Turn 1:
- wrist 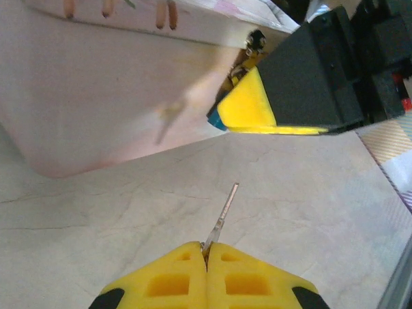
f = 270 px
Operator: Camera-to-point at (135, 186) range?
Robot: 229 mm
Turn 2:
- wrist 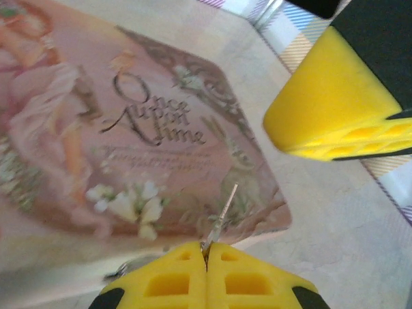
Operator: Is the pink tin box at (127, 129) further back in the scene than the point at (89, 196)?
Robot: Yes
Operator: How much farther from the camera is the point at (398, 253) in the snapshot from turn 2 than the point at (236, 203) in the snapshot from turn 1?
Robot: 178 mm
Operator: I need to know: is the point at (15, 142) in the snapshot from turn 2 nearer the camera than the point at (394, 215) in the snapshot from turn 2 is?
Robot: Yes
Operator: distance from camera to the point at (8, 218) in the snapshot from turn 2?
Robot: 95 mm
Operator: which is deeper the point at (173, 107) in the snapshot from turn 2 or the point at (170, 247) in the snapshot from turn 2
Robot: The point at (173, 107) in the snapshot from turn 2
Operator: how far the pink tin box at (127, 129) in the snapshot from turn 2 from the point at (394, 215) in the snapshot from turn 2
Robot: 624 mm
